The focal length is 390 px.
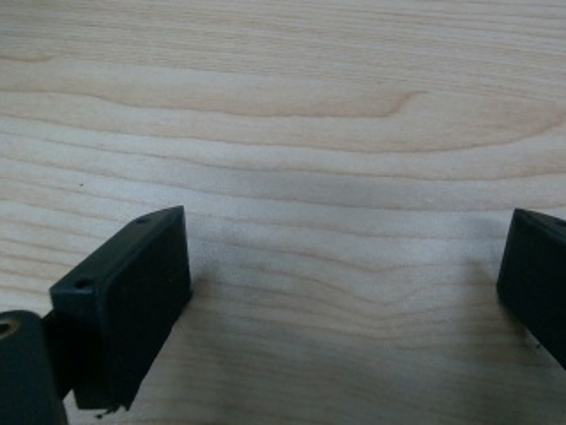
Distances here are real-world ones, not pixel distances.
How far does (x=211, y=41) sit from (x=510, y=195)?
118 mm

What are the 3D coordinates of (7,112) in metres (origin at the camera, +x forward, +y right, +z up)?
(0.135, -0.093, 0.034)

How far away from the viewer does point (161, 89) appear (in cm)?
13.6

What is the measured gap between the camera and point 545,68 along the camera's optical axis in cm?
13.2

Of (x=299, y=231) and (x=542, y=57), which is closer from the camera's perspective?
(x=299, y=231)

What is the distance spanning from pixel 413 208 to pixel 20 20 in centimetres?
16.8

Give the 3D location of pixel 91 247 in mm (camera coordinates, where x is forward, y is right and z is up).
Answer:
(110, -53, -10)

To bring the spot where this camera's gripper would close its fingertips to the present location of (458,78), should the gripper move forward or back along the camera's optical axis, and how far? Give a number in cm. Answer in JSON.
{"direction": "forward", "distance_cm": 2.0}

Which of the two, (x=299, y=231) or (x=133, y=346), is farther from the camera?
(x=299, y=231)

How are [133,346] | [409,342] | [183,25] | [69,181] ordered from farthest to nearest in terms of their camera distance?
[183,25] > [69,181] > [409,342] > [133,346]

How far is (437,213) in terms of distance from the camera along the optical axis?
0.108m

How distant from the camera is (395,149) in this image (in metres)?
0.119

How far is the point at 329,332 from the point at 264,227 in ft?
0.111

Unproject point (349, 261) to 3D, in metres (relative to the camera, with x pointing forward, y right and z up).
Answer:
(0.103, 0.018, -0.013)

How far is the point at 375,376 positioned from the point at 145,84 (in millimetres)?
120

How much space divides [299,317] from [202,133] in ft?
0.220

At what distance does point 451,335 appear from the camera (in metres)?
0.092

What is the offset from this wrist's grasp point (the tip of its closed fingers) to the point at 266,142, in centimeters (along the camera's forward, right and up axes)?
(1.2, -2.1, 2.9)

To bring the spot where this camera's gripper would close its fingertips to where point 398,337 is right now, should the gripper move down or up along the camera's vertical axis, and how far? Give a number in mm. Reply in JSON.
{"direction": "down", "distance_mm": 24}

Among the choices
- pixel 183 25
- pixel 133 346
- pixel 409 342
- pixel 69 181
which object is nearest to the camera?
pixel 133 346

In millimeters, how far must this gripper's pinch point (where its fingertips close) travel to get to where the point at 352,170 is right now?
21

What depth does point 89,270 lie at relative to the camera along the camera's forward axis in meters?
0.064

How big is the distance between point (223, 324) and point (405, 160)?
7.2 centimetres

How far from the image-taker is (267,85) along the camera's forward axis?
13.4cm

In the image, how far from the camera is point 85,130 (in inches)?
5.11

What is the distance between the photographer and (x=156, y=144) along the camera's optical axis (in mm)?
125
